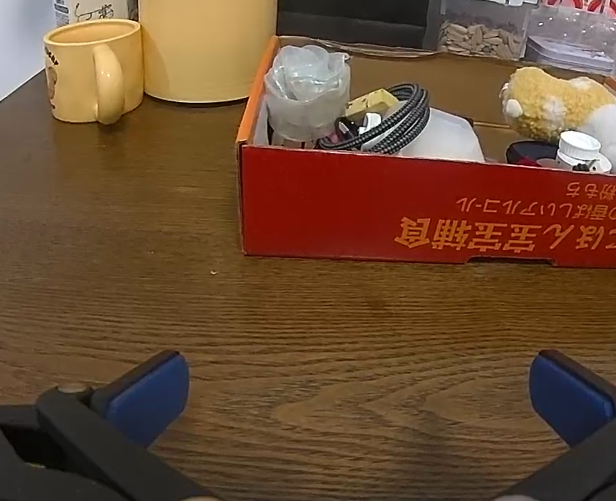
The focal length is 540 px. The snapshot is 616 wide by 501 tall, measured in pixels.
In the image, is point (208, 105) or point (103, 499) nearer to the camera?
point (103, 499)

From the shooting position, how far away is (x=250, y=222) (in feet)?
0.96

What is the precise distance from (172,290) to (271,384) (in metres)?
0.08

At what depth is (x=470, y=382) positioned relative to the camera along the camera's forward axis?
24.0cm

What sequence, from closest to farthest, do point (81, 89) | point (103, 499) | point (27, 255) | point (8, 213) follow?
1. point (103, 499)
2. point (27, 255)
3. point (8, 213)
4. point (81, 89)

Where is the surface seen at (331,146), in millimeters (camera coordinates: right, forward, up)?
(14, 335, 66)

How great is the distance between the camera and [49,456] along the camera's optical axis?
0.285 feet

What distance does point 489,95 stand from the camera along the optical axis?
0.47 metres

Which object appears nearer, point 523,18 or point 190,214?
point 190,214

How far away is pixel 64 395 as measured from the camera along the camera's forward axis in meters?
0.09

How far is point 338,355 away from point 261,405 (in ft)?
0.15

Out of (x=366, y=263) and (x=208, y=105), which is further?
(x=208, y=105)

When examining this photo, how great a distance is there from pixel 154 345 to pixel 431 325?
0.457 ft

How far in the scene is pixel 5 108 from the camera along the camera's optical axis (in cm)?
48.1

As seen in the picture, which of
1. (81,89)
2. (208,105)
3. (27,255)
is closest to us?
(27,255)

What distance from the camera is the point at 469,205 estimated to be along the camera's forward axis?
0.919 ft

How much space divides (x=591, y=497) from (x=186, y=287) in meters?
0.25

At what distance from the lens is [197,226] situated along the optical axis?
332mm

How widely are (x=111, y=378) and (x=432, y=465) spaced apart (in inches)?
5.79

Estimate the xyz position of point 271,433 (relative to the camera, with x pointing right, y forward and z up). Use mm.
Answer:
(-16, 215, -76)

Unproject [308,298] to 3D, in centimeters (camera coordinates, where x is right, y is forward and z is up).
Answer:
(0.0, 28.3, -2.5)

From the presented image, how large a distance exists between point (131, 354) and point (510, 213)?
213 millimetres

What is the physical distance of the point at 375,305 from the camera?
0.920 feet
